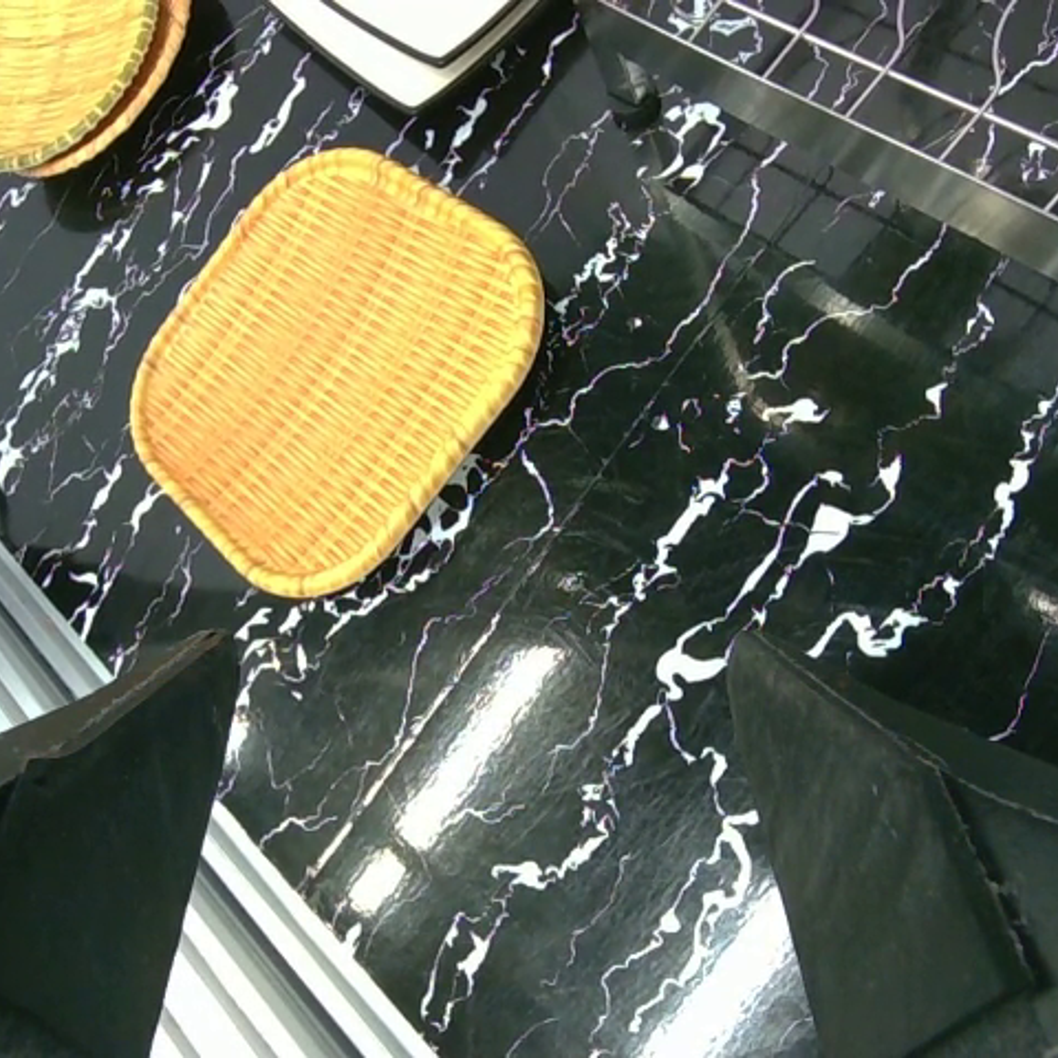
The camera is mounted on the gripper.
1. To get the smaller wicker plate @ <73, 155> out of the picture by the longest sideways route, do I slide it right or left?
right
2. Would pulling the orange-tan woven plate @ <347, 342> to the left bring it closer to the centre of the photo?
no
